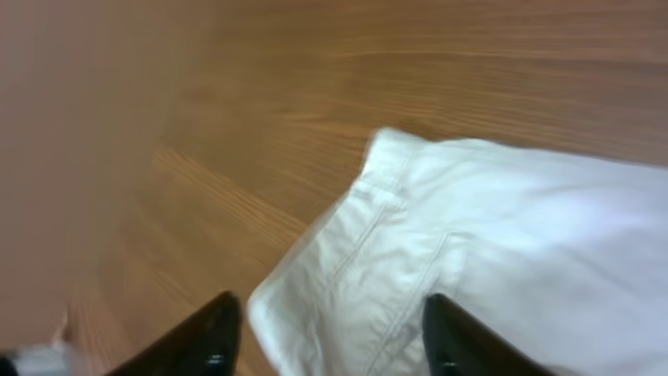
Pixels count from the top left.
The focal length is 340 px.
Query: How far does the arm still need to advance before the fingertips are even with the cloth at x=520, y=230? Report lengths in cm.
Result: 12.8 centimeters
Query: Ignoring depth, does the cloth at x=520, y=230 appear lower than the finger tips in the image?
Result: no
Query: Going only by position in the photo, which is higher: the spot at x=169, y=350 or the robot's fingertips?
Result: the robot's fingertips
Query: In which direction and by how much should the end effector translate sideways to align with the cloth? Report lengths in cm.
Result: right: 13.0 centimeters
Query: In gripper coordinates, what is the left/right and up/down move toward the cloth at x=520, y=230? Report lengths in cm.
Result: right: 13.0 centimeters; down: 5.2 centimeters
